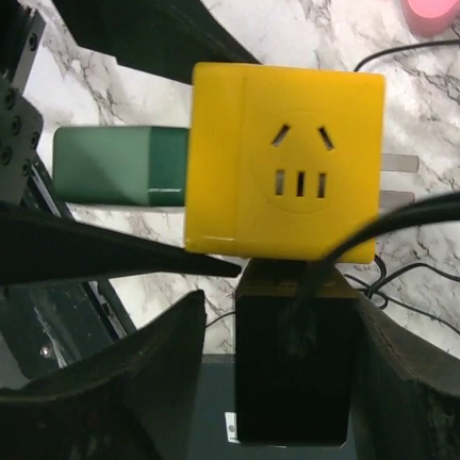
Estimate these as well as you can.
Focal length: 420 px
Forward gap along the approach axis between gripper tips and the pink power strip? about 16.4 centimeters
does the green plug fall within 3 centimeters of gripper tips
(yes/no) no
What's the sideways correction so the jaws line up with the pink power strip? right by 8.2 centimeters
